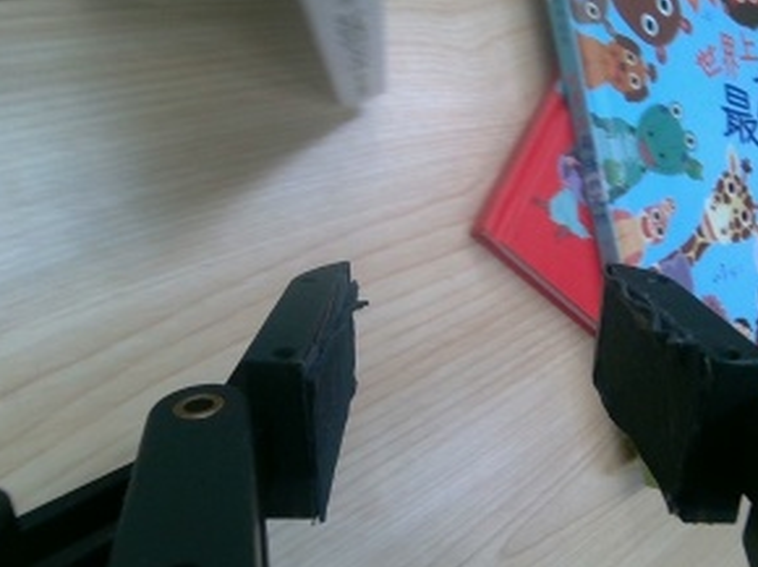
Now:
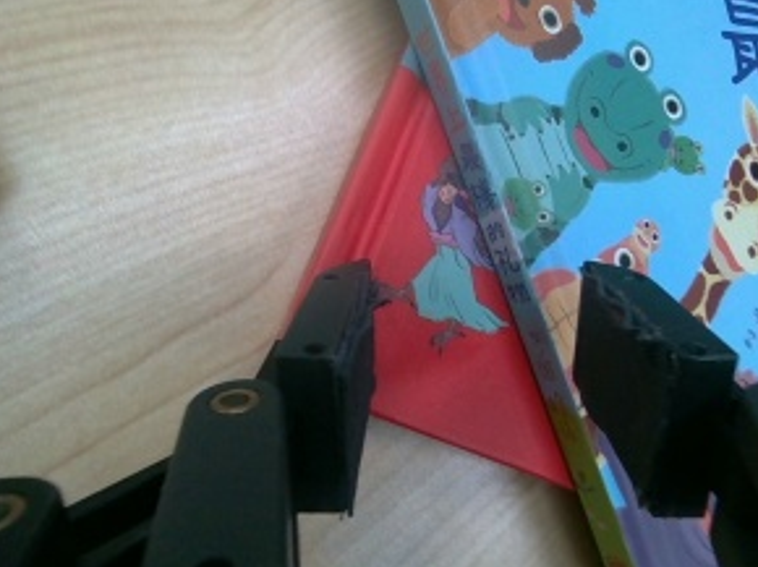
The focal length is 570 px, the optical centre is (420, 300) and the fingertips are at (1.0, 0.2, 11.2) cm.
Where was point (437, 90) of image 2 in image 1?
[574, 105]
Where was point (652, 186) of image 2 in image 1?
[674, 180]
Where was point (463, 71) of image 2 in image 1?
[591, 97]
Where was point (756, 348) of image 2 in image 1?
[719, 285]
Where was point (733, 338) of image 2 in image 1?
[705, 276]
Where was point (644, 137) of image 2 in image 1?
[673, 153]
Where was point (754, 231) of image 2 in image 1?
[726, 220]
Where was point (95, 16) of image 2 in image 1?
[414, 37]
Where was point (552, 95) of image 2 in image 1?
[631, 120]
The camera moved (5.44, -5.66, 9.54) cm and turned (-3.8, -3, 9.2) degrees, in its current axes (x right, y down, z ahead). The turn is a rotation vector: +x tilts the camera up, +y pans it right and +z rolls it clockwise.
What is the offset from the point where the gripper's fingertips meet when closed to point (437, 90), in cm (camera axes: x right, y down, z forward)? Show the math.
Match in image 1: (574, 105)
Lens distortion: small
With the camera's turn undone = (574, 105) rotated by (3.8, 3, -9.2) degrees = (573, 33)
Parallax in x = 573 - 437 = 136 px
Pixels from centre = 573 - 420 = 153 px
Depth = (focal length * move right - pixels from centre * move ahead) / parallax = (570 * 5.44 - 153 * 9.54) / 136 = (3100.8 - 1459.62) / 136 = 1641.18 / 136 = 12.1 cm
Right of the camera = (x - centre x) * depth / focal length = (437 - 420) * 12.1 / 570 = 0.4 cm
Down from the camera = (y - centre y) * depth / focal length = (90 - 300) * 12.1 / 570 = -4.5 cm
From the fingertips = (right, down, depth) - fingertips = (0.4, -4.5, 12.1) - (1.0, 0.2, 11.2) = (-0.6, -4.7, 0.9) cm
Between the fingers? no
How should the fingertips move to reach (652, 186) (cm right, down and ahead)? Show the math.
Match in image 1: (674, 180)
Lens distortion: small
With the camera's turn undone = (674, 180) rotated by (3.8, 3, -9.2) degrees = (689, 93)
Parallax in y = 93 - 186 = -93 px
Pixels from centre = 93 - 300 = -207 px
Depth = (focal length * move down - pixels from centre * move ahead) / parallax = (570 * (-5.66) - (-207) * 9.54) / (-93) = (-3226.2 - (-1974.78)) / (-93) = -1251.42 / (-93) = 13.5 cm
Right of the camera = (x - centre x) * depth / focal length = (652 - 420) * 13.5 / 570 = 5.5 cm
Down from the camera = (y - centre y) * depth / focal length = (186 - 300) * 13.5 / 570 = -2.7 cm
From the fingertips = (right, down, depth) - fingertips = (5.5, -2.7, 13.5) - (1.0, 0.2, 11.2) = (4.5, -2.9, 2.3) cm
Between the fingers? no
